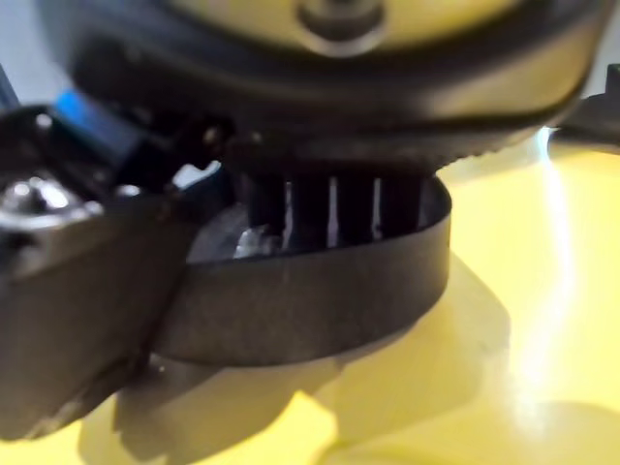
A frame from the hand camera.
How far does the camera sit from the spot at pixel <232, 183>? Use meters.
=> 0.137 m from the camera.
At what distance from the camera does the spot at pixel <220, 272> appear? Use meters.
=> It's roughly 0.074 m from the lens.
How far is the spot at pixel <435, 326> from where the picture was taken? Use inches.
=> Looks like 4.2 in.
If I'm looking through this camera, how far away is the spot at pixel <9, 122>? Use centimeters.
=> The camera is 4.9 cm from the spot at pixel <9, 122>.
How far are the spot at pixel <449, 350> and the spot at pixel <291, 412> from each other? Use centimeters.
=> 5.5 cm
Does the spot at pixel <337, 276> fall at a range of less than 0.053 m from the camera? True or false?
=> False
